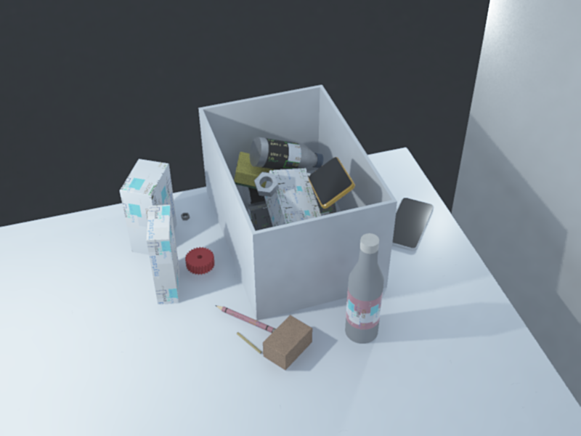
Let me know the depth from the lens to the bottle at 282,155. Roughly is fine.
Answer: About 1.6 m.
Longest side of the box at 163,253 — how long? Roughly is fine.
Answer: About 0.2 m.
